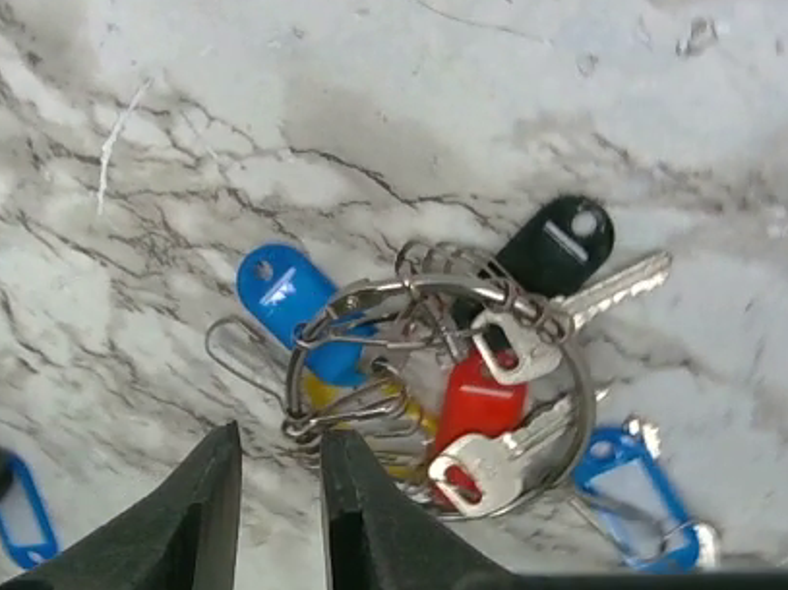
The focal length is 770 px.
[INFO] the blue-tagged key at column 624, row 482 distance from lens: 215 millimeters
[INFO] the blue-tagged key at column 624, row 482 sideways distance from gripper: Right: 95 millimeters
